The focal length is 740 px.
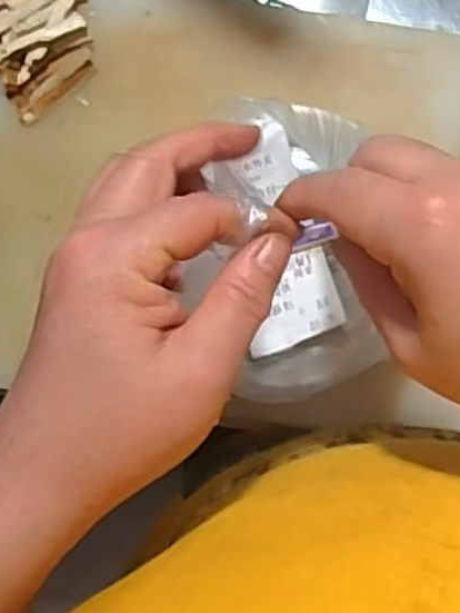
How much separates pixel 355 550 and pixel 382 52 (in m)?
0.370

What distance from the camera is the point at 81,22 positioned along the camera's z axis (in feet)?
1.586

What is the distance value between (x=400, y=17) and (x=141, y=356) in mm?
382

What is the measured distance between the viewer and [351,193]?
23.4cm

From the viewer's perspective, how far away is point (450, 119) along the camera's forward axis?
486 millimetres

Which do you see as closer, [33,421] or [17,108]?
[33,421]

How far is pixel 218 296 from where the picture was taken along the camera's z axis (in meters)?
0.253

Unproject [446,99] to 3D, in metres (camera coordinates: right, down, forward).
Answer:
(0.149, -0.142, 0.486)

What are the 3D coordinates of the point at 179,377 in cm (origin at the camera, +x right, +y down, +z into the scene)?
(-1.5, 2.1, 23.4)

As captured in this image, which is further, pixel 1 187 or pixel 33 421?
pixel 1 187

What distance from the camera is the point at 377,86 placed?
490mm

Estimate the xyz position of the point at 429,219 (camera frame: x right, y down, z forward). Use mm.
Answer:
(59, -25, 212)

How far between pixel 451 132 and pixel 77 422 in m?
0.356

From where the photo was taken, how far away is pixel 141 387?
231 millimetres

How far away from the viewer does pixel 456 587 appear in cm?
19.3

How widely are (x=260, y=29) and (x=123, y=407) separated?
343 millimetres

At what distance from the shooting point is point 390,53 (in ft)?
1.606

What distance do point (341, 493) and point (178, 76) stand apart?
33.2 cm

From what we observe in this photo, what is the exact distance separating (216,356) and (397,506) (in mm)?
77

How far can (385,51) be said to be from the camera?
1.606 ft
